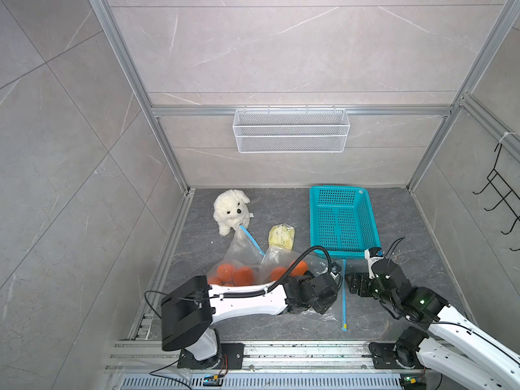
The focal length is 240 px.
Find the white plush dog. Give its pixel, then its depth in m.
(231, 210), 0.916 m
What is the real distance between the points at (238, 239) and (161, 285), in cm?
34.0
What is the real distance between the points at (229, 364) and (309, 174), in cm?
85.9
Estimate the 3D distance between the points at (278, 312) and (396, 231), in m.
0.74
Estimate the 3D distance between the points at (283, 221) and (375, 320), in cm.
53.5
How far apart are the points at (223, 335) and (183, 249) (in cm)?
40.0
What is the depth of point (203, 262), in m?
0.97
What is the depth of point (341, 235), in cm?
103.8
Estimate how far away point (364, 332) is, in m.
0.80
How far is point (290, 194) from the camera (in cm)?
120.8
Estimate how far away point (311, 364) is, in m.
0.74
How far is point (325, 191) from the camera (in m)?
1.10
